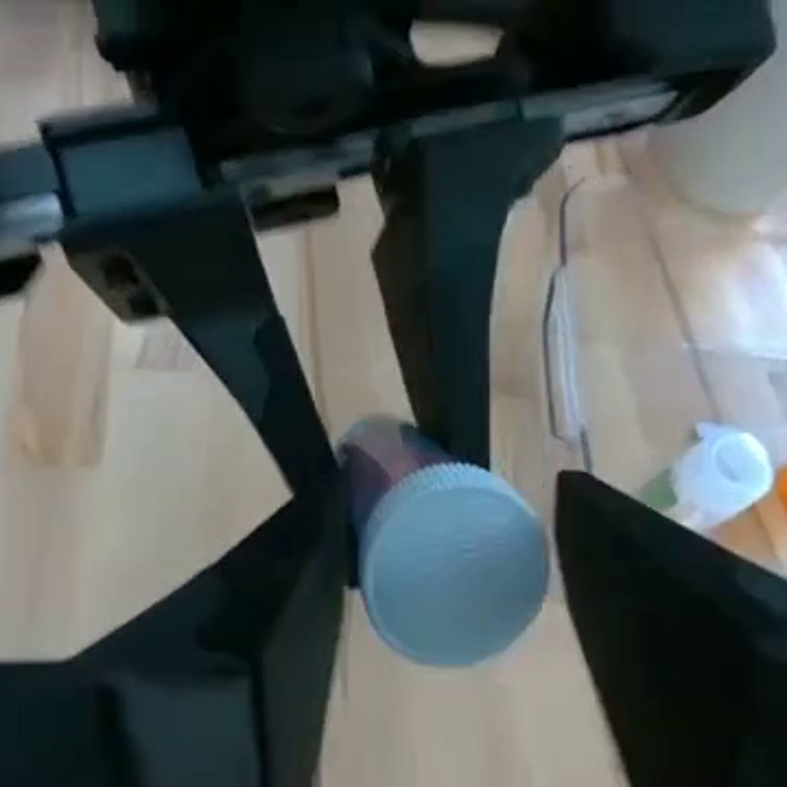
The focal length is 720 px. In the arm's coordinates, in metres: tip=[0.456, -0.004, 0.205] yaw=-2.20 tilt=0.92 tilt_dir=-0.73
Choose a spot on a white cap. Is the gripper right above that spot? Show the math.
White cap: at (453, 538)
Going straight down, the gripper lands at: (465, 509)
Gap right in the picture ≈ -0.004 m
Gap up in the picture ≈ -0.008 m
Picture right, in the arm's axes = (cos(yaw), sin(yaw)) = (cos(-2.20), sin(-2.20)) = (-0.589, -0.808)
Picture up, in the arm's axes = (-sin(yaw), cos(yaw)) = (0.808, -0.589)
Move = gap right * picture right + gap up * picture up = -0.004 * (-0.589, -0.808) + (-0.008) * (0.808, -0.589) = (-0.004, 0.008) m
Goal = tip + move = (0.456, -0.004) + (-0.004, 0.008) = (0.452, 0.004) m
Distance to move = sqrt((-0.004)^2 + 0.008^2) = 0.009 m
Lined up (within 0.02 m)? 0.009 < 0.02, so yes
